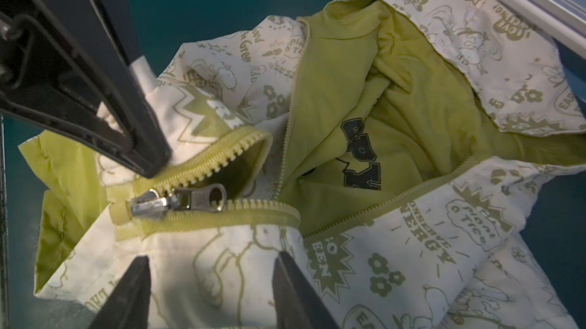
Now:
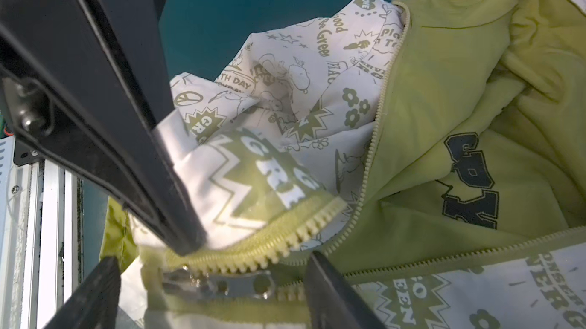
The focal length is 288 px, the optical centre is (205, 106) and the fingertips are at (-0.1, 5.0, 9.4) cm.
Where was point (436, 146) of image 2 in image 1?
[335, 130]
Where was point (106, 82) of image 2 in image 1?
[91, 23]
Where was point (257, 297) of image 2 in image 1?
[211, 209]
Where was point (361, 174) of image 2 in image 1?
[280, 158]
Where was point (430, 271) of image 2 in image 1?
[338, 231]
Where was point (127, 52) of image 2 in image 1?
[105, 4]
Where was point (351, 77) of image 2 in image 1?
[269, 77]
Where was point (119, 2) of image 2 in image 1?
out of view
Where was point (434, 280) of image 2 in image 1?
[341, 237]
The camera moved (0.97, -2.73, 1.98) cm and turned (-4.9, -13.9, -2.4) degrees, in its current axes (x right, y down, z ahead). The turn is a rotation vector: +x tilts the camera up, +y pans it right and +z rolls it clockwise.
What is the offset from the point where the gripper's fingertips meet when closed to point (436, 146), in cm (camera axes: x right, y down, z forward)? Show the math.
Same point in image 1: (335, 130)
Lens distortion: small
With the camera's turn undone = (335, 130) rotated by (4.9, 13.9, 2.4) degrees = (430, 115)
Shift in y = 115 - 146 = -31 px
Pixels from centre = 115 - 106 = 9 px
Depth = (focal length * move down - pixels from centre * move ahead) / shift = (288 * (-2.73) - 9 * 1.98) / (-31) = (-786.24 - 17.82) / (-31) = -804.06 / (-31) = 25.9 cm
Right of the camera = (x - centre x) * depth / focal length = (436 - 205) * 25.9 / 288 = 20.8 cm
Down from the camera = (y - centre y) * depth / focal length = (146 - 106) * 25.9 / 288 = 3.6 cm
Offset = (right, down, depth) - fingertips = (20.8, 3.6, 25.9) - (-0.1, 5.0, 9.4) = (20.9, -1.4, 16.5) cm
If I closed now, would that point be between the fingertips? no
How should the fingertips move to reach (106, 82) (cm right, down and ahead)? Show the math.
Same point in image 1: (91, 23)
Lens distortion: small
With the camera's turn undone = (91, 23) rotated by (4.9, 13.9, 2.4) degrees = (168, -2)
Shift in y = -2 - 82 = -84 px
Pixels from centre = -2 - 106 = -108 px
Depth = (focal length * move down - pixels from centre * move ahead) / shift = (288 * (-2.73) - (-108) * 1.98) / (-84) = (-786.24 - (-213.84)) / (-84) = -572.4 / (-84) = 6.8 cm
Right of the camera = (x - centre x) * depth / focal length = (106 - 205) * 6.8 / 288 = -2.3 cm
Down from the camera = (y - centre y) * depth / focal length = (82 - 106) * 6.8 / 288 = -0.6 cm
Offset = (right, down, depth) - fingertips = (-2.3, -0.6, 6.8) - (-0.1, 5.0, 9.4) = (-2.2, -5.6, -2.6) cm
If I closed now, would that point be between the fingertips? no
